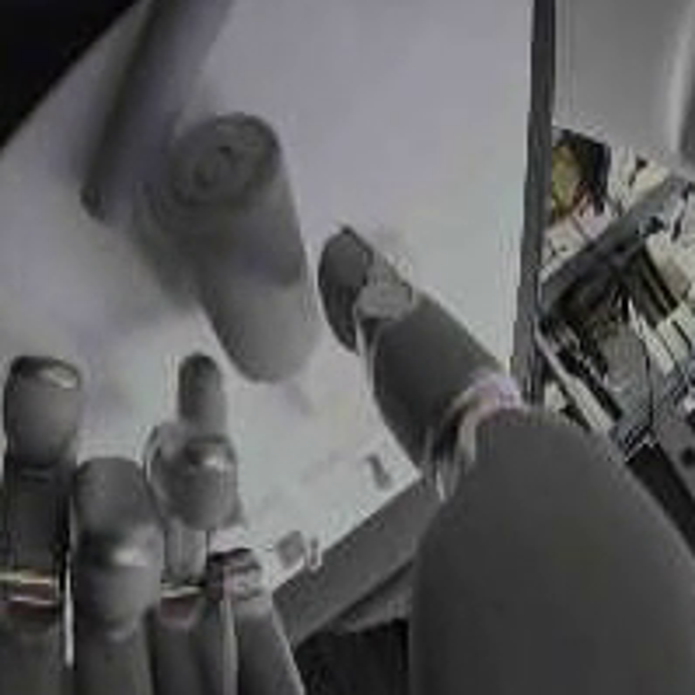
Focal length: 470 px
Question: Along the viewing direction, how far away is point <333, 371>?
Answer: The camera is separated from point <333, 371> by 8.7 inches.

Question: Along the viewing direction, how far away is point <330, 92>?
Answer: The camera is separated from point <330, 92> by 5.1 inches.

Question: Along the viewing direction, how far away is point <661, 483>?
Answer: The camera is separated from point <661, 483> by 41.4 inches.

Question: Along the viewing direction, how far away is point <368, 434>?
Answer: The camera is separated from point <368, 434> by 11.2 inches.

